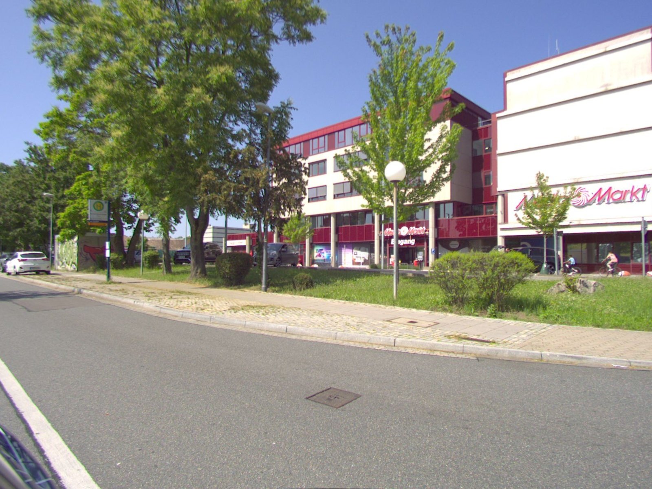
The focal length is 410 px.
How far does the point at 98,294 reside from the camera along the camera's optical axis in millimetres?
13096

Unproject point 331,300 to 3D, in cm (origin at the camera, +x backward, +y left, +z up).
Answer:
(-1153, -18, -155)

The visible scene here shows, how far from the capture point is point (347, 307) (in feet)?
32.0

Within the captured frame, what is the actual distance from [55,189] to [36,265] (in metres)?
16.2

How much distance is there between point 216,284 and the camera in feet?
53.3

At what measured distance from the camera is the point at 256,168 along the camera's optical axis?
14.5 metres

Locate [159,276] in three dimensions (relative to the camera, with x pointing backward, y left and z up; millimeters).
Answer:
(-21532, 8710, -1658)

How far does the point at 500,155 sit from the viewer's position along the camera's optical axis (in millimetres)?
38484

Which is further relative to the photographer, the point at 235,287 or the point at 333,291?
the point at 235,287

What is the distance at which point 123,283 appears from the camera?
1894 cm

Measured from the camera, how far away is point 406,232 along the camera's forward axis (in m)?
45.9

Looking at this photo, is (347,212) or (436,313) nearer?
(436,313)

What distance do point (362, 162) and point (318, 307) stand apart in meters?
4.90

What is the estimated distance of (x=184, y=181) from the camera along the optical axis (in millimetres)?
15727

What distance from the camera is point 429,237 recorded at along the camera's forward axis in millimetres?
43653

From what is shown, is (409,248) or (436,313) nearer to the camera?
(436,313)

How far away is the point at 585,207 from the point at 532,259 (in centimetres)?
3049

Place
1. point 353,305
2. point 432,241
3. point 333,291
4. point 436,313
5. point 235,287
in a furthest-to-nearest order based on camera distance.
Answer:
point 432,241
point 235,287
point 333,291
point 353,305
point 436,313

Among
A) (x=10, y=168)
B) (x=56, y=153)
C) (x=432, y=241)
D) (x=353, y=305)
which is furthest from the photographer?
(x=10, y=168)

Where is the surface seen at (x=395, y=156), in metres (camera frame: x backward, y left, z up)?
(-11.55, -1.98, 2.44)

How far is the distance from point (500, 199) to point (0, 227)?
49813 mm

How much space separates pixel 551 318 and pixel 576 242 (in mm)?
33665

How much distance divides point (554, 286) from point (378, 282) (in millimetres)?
5233
